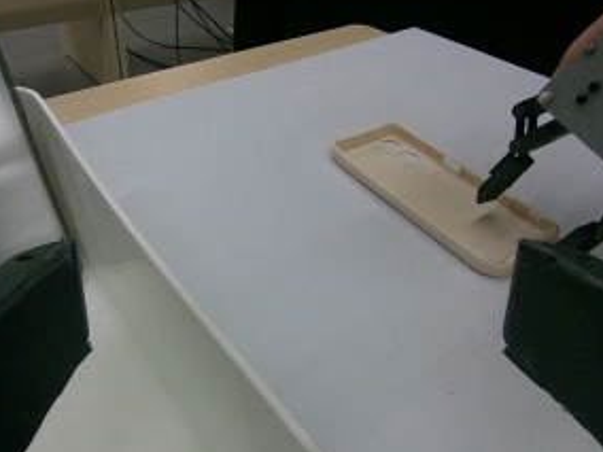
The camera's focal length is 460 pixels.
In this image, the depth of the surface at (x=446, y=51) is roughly 60.9 centimeters.
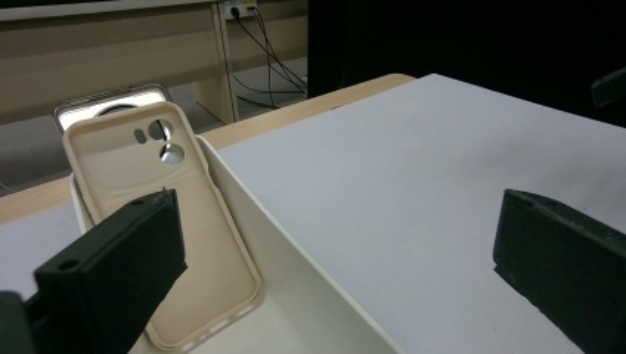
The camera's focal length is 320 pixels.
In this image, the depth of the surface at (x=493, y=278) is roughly 26.5 centimeters.
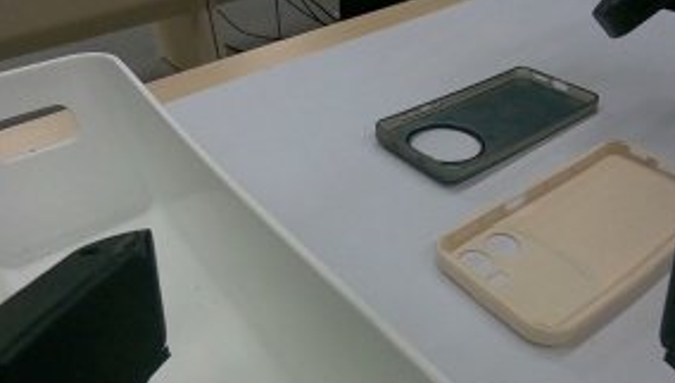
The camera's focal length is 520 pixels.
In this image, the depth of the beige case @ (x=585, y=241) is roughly 27.1 centimeters.
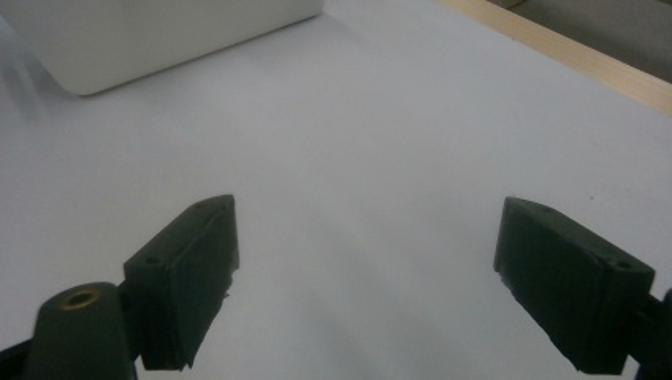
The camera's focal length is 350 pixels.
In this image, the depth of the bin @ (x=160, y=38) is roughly 28.7 centimeters.
